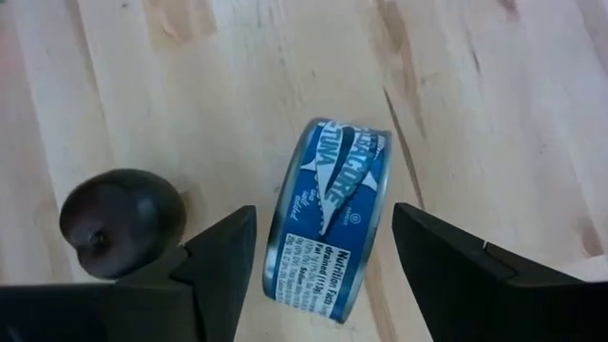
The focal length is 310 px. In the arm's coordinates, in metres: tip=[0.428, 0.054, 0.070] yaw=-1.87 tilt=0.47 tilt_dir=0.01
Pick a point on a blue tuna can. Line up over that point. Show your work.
Blue tuna can: at (330, 220)
Where the gripper would land: (332, 221)
Error right in the image: about 0.000 m
Error up in the image: about 0.001 m
Image right, in the arm's axes = (cos(yaw), sin(yaw)) = (cos(-1.87), sin(-1.87)) = (-0.295, -0.956)
Image up, in the arm's axes = (-sin(yaw), cos(yaw)) = (0.956, -0.295)
Move = error right * image right + error up * image up = 0.000 * (-0.295, -0.956) + 0.001 * (0.956, -0.295) = (0.001, 0.000) m
Target = tip + move = (0.428, 0.054) + (0.001, 0.000) = (0.429, 0.054) m
Distance to move = sqrt(0.001^2 + 0.000^2) = 0.001 m
Lined up before the move (within 0.02 m)? 0.001 < 0.02, so yes
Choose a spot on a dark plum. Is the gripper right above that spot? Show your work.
Dark plum: at (122, 220)
Where the gripper would land: (332, 221)
Error right in the image: about -0.101 m
Error up in the image: about -0.004 m
Image right, in the arm's axes = (cos(yaw), sin(yaw)) = (cos(-1.87), sin(-1.87)) = (-0.295, -0.956)
Image up, in the arm's axes = (-sin(yaw), cos(yaw)) = (0.956, -0.295)
Move = error right * image right + error up * image up = -0.101 * (-0.295, -0.956) + (-0.004) * (0.956, -0.295) = (0.026, 0.098) m
Target = tip + move = (0.428, 0.054) + (0.026, 0.098) = (0.454, 0.152) m
Distance to move = sqrt(0.026^2 + 0.098^2) = 0.101 m
Lined up (within 0.02 m)? 0.101 >= 0.02, so no
